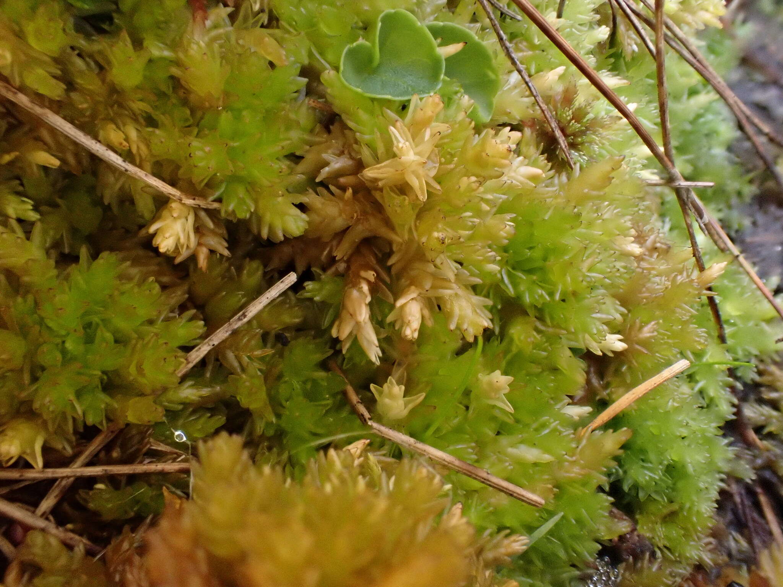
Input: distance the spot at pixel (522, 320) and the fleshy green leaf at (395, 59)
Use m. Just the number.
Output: 0.038
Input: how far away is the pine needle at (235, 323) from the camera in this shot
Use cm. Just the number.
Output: 8.3
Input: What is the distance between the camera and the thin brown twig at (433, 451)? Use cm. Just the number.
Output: 8.4
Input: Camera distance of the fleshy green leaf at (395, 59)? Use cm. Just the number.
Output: 8.7
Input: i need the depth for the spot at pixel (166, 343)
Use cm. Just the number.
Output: 7.7
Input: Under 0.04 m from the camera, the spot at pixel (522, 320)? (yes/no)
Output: no
